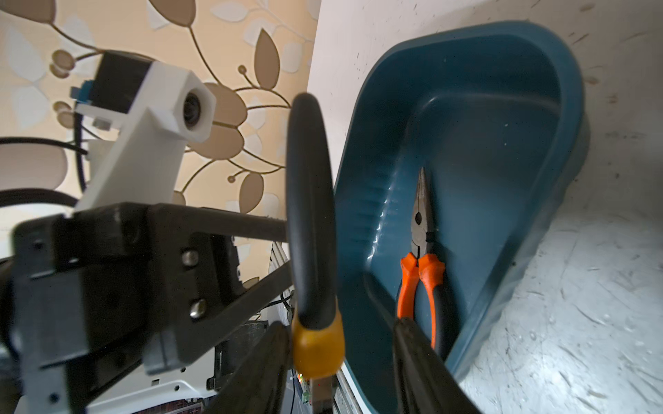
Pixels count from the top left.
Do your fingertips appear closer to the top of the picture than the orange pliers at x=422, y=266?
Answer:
no
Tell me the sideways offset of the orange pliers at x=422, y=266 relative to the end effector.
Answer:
6.7 cm to the right
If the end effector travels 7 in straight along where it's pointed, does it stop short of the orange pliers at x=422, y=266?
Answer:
no
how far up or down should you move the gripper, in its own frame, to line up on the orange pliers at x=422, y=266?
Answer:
4.4 cm down
